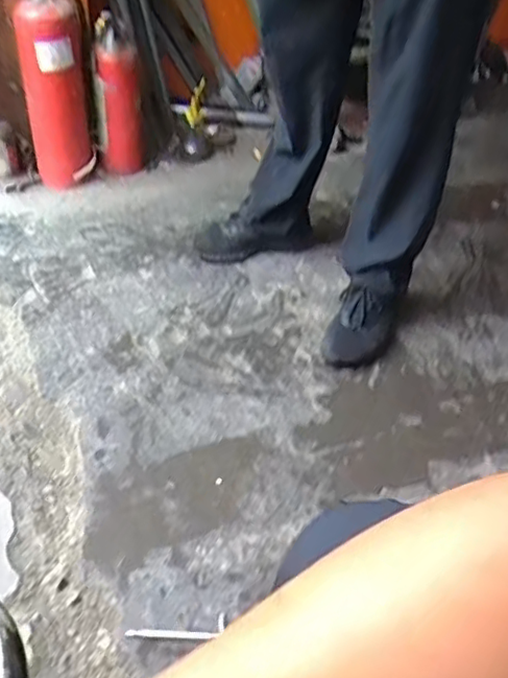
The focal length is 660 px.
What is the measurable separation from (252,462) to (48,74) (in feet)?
3.09

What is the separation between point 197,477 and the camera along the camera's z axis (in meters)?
1.00

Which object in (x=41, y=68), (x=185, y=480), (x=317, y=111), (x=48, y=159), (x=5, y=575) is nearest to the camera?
(x=5, y=575)

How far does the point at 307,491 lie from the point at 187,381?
11.54 inches

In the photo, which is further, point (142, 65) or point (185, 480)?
point (142, 65)

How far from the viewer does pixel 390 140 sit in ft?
3.43

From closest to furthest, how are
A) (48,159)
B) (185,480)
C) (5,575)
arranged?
(5,575) < (185,480) < (48,159)

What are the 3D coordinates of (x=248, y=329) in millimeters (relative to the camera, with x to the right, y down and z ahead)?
(-10, -18, 1264)

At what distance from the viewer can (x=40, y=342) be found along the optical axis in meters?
1.20

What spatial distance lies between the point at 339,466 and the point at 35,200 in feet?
3.19

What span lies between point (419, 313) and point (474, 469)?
1.054 feet

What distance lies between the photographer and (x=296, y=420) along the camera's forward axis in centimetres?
109.1

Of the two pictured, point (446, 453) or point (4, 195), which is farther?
point (4, 195)

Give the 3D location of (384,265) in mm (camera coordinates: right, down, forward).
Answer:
(237, -133, 1207)

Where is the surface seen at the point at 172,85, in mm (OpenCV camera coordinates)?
(-230, -715, 1851)

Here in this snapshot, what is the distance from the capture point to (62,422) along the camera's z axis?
3.530ft

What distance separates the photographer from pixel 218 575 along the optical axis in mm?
891

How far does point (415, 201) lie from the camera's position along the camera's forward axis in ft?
3.63

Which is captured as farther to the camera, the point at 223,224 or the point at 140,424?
the point at 223,224

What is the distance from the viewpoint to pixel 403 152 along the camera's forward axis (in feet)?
3.27

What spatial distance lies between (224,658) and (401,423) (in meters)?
0.88

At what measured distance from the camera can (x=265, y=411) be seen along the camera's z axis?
3.616 ft

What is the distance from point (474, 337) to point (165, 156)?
35.52 inches
